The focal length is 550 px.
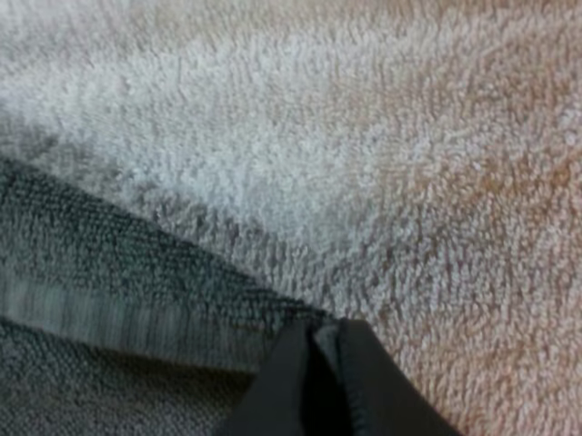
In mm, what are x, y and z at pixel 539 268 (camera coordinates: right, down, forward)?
(61, 11, 140)

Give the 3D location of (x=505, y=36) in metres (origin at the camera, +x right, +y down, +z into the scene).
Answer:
(0.052, -0.048, 0.141)

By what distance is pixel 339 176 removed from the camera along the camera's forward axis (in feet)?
0.482

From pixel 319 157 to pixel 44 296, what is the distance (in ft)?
0.290

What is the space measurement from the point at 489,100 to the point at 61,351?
0.136 metres

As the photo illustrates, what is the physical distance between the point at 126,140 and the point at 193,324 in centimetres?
5.5

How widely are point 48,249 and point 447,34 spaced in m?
0.125

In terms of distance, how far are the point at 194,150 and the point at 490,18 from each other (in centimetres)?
8.5

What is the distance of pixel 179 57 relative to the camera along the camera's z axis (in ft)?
0.513

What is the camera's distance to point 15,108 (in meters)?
0.160

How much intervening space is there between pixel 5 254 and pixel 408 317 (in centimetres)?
11.8

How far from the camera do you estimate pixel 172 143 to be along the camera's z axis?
15.4 cm

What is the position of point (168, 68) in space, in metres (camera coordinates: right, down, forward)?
(-0.036, -0.045, 0.157)

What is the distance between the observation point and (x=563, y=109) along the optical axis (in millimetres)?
139

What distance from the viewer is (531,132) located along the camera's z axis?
0.140 metres

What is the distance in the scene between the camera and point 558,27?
0.139 m

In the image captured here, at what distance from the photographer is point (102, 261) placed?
0.517ft

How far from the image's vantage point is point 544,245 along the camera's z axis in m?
0.139
